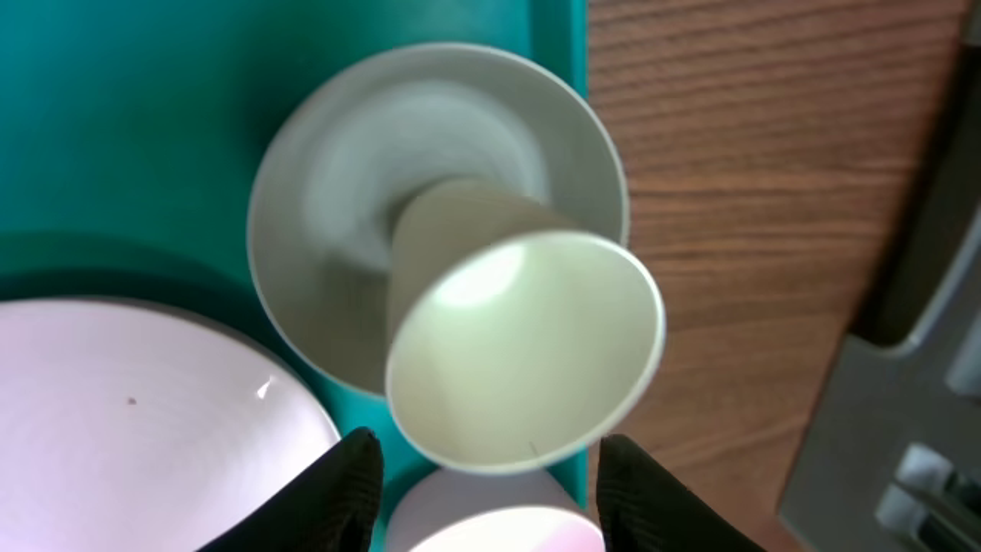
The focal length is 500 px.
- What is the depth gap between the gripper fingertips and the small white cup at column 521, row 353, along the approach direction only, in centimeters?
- 8 cm
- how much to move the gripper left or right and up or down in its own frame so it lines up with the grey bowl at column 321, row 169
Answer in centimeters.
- Left 6 cm, up 3 cm
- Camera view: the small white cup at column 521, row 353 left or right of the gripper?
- Right
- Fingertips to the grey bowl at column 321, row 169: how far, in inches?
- 5 in
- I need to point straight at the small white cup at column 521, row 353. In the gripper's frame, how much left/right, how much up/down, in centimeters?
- Right 1 cm, down 3 cm
